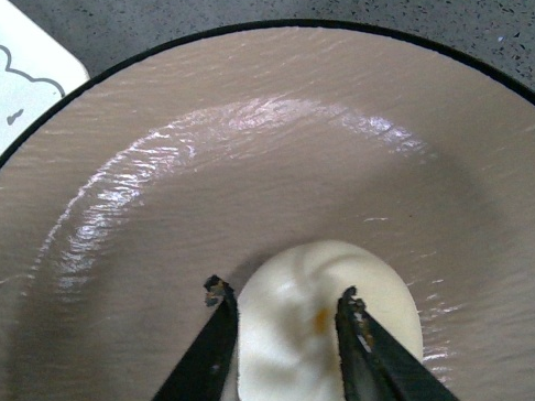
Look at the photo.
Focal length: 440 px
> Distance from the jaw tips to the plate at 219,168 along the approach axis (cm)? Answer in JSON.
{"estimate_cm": 8.4}
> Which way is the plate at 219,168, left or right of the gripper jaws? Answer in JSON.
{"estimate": "left"}
